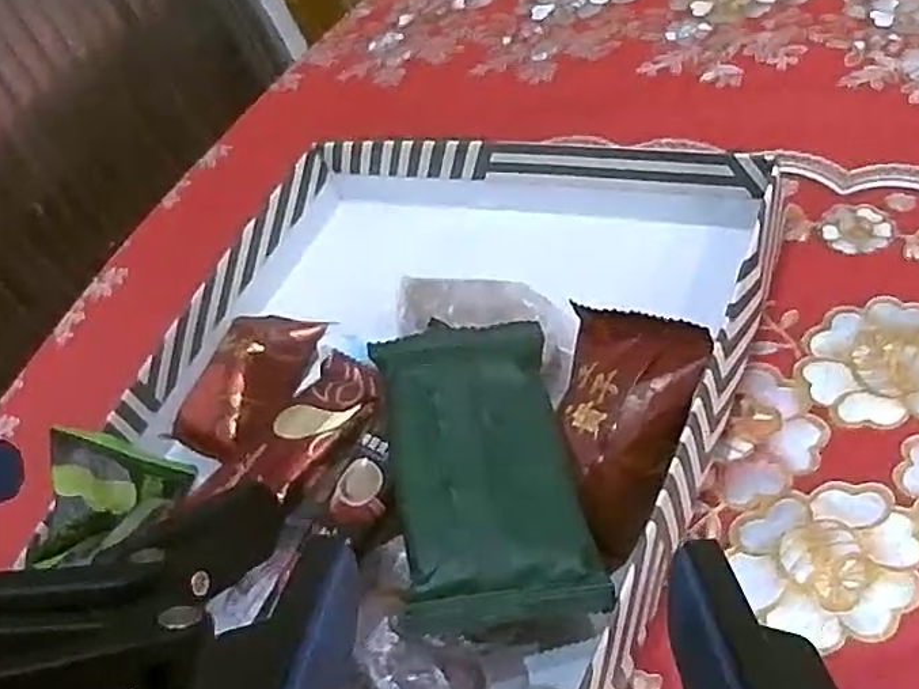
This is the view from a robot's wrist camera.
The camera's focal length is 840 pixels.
Prompt: What's the camera depth reading for the red-brown packet @ (635,366) in cm? No need to be exact. Answer in JSON.
Response: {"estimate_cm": 24}

Prompt: Across, is the dark green packet @ (500,544) bigger than 2.1cm? Answer in JSON.
Response: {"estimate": true}

Prompt: Find the depth of the dark green packet @ (500,544). In cm, please. No need to be exact. Answer in JSON.
Response: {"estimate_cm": 21}

